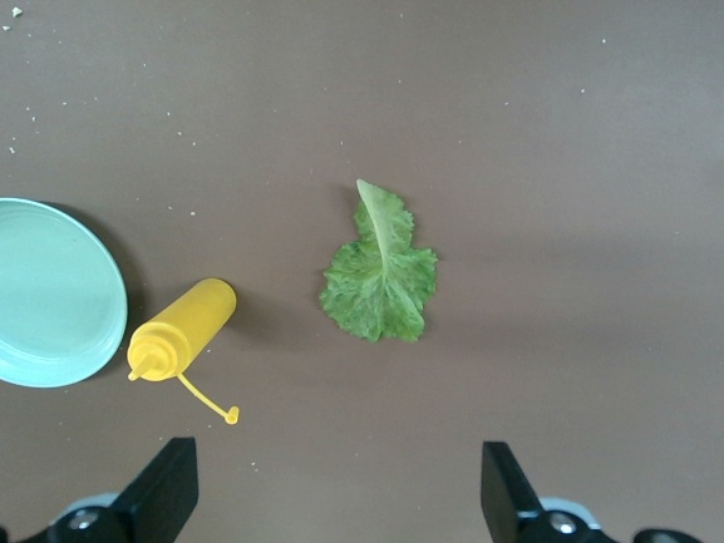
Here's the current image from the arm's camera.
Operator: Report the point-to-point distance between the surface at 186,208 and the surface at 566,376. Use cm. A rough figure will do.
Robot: 44
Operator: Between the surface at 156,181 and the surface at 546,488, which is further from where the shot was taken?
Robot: surface at 546,488
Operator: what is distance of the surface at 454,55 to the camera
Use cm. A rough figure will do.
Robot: 45
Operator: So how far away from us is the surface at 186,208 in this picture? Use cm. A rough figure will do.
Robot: 49
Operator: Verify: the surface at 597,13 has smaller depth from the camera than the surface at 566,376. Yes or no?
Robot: Yes
